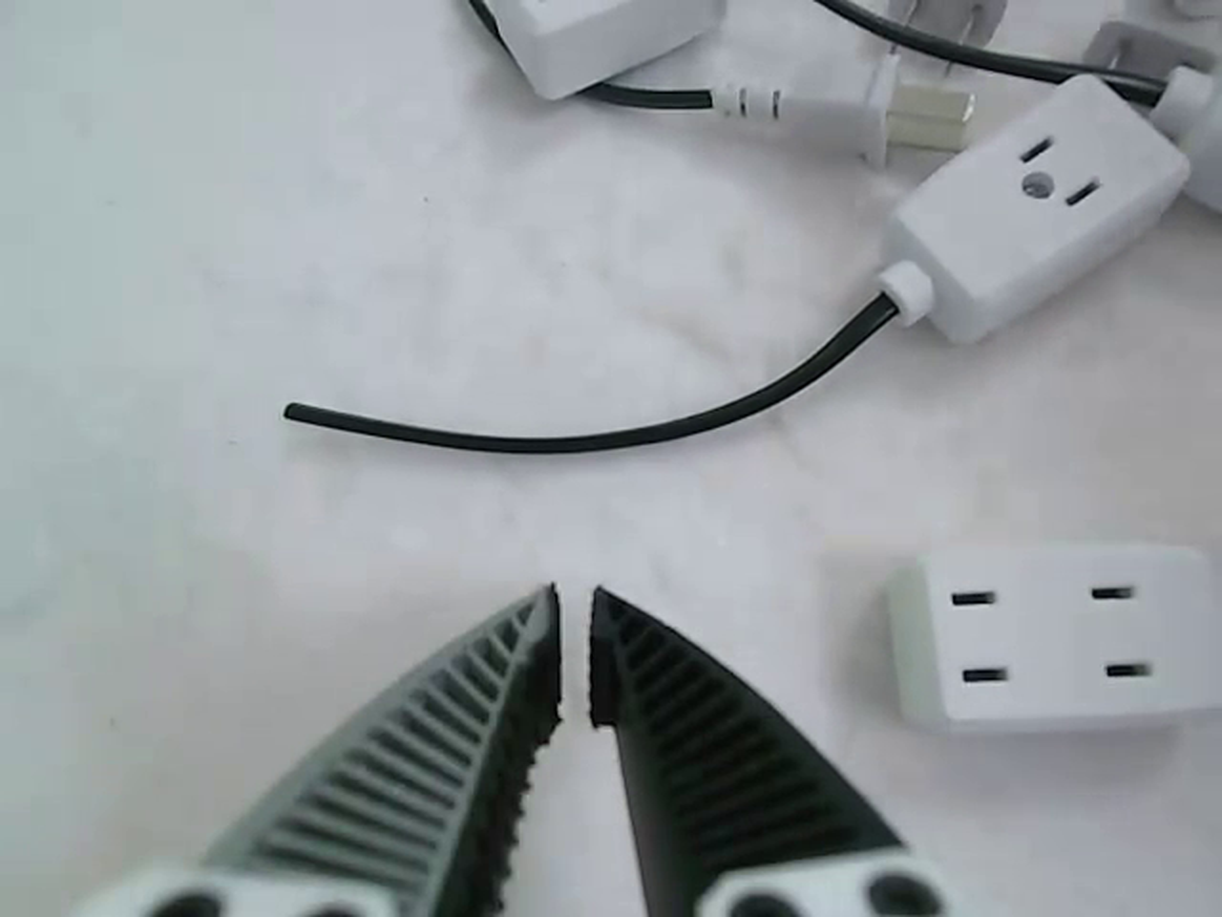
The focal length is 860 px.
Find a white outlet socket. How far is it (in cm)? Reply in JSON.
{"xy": [1051, 637], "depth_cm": 13.7}
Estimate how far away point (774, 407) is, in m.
0.170
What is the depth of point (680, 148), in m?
0.190
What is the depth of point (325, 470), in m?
0.183
